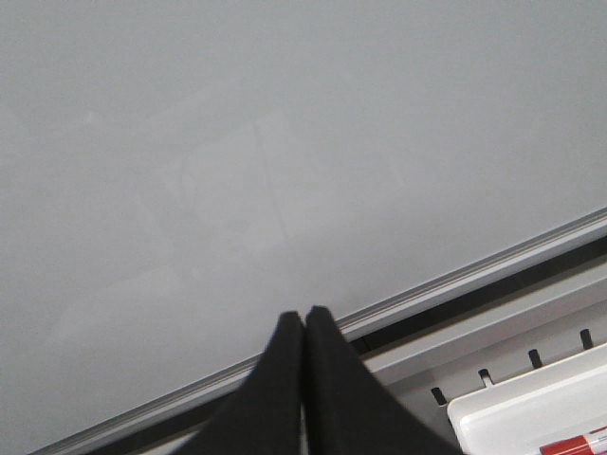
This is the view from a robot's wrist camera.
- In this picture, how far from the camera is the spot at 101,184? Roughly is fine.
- It's roughly 11 inches from the lens.
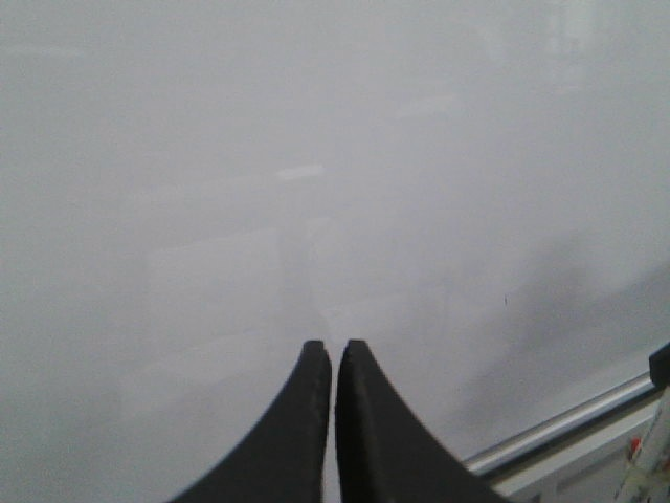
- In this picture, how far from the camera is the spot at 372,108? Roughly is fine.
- It's roughly 11 inches from the lens.
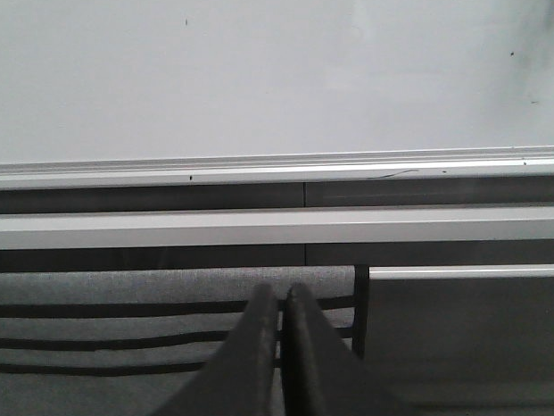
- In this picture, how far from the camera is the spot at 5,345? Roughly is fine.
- It's roughly 16 inches from the lens.
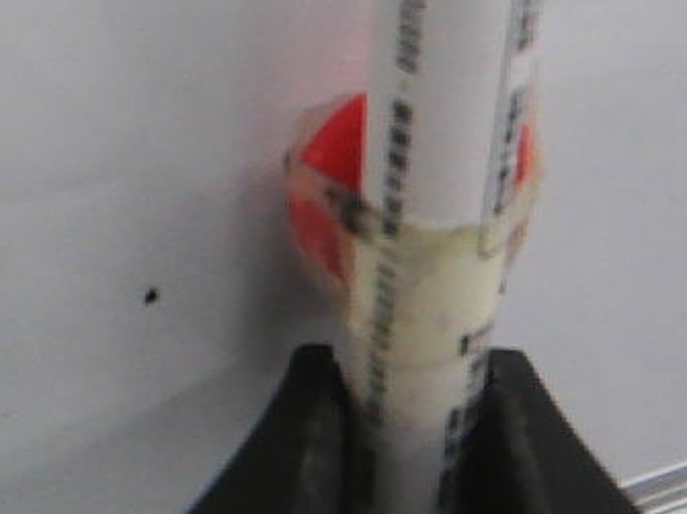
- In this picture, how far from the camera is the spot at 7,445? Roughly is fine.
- It's roughly 5 inches from the lens.
